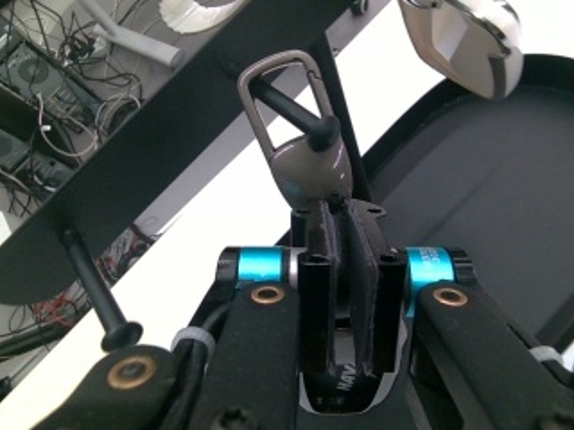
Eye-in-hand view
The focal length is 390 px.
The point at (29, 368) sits 112.3 cm from the camera.
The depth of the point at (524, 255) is 23.1 cm.
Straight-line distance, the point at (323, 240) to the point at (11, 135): 135.2 cm.
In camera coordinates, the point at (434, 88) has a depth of 26.3 cm.
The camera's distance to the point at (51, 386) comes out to 33.7 cm.
